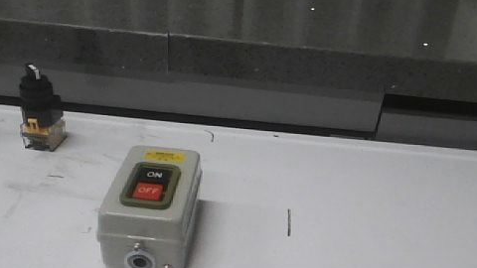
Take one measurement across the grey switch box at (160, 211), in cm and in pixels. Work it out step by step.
True size ≈ 6.7 cm
Edge pixels: (101, 204), (195, 216)
Apparent size = √((195 - 101)² + (216 - 204)²) = 95 px
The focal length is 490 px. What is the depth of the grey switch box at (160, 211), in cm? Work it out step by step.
Depth = focal length × true size / apparent size = 490 × 6.7 / 95 = 34.6 cm
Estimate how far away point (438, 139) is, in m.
0.529
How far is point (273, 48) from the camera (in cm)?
47.6
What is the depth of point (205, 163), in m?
0.468
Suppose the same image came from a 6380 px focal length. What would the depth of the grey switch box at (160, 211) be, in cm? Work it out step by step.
Depth = focal length × true size / apparent size = 6380 × 6.7 / 95 = 450.0 cm
